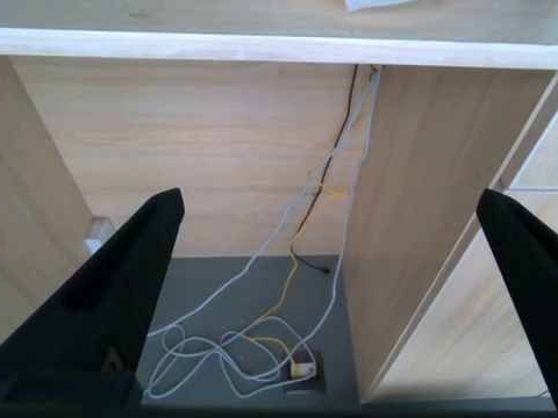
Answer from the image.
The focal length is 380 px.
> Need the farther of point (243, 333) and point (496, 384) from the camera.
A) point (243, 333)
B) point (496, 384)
A)
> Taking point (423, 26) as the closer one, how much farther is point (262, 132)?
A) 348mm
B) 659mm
B)
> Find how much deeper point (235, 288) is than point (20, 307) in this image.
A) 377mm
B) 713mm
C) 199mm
A)
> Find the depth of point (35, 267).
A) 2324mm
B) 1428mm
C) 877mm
C)
